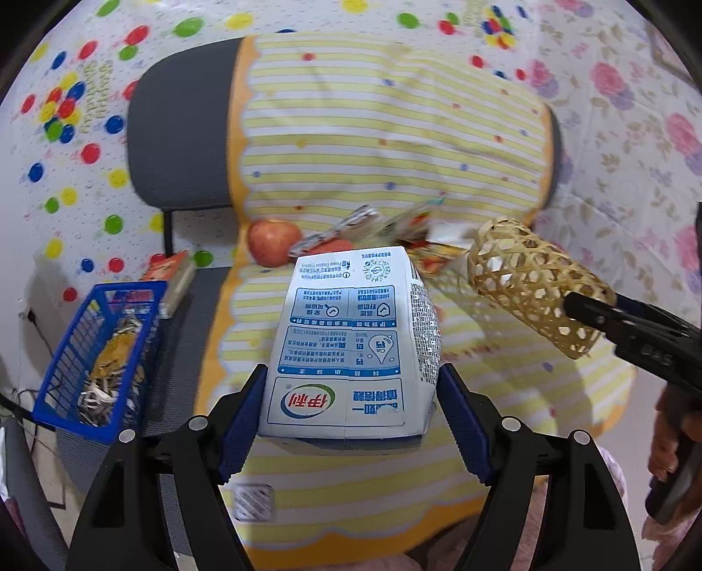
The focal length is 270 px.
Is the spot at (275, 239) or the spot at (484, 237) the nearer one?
the spot at (484, 237)
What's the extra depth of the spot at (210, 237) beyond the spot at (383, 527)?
0.366 m
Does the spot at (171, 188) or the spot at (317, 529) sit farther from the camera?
the spot at (171, 188)
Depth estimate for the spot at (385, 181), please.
0.364 m
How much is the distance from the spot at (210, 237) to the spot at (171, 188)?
0.207 m
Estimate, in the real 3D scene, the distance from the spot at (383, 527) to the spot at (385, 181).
0.399 m
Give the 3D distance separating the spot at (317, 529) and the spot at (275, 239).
0.320 m
